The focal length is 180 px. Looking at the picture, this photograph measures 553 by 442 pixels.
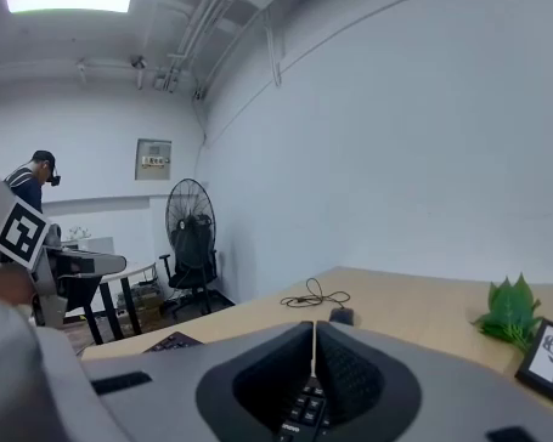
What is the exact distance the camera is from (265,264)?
1419 mm

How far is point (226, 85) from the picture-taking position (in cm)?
198.5

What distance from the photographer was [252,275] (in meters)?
1.61

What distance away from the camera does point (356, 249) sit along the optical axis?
30.59 inches

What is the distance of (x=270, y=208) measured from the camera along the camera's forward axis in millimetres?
1323

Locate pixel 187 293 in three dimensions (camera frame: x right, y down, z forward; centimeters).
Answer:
(-124.1, 96.6, 234.5)

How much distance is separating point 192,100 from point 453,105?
3.17 m

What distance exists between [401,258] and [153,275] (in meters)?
2.55

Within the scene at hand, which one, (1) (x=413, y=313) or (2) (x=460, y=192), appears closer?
(1) (x=413, y=313)

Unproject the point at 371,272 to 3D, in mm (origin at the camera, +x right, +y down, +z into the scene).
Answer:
(397, 221, 684)

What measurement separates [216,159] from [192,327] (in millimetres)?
2078

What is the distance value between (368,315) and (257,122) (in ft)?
5.09

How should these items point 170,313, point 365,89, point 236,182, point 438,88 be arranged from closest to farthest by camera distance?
point 438,88
point 365,89
point 236,182
point 170,313

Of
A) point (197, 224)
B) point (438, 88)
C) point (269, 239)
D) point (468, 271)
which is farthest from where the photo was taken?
point (197, 224)

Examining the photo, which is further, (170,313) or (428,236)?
(170,313)

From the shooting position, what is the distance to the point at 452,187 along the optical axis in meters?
0.45

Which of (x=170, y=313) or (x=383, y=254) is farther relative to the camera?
(x=170, y=313)

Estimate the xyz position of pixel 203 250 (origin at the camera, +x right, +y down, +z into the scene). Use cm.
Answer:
(-65.4, 25.9, 160.2)

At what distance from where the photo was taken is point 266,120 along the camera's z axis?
4.364ft

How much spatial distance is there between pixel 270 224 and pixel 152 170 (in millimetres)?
1939

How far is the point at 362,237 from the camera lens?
751 millimetres

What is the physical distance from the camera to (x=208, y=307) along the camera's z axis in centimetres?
165.4

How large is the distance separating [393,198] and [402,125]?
1.005 feet
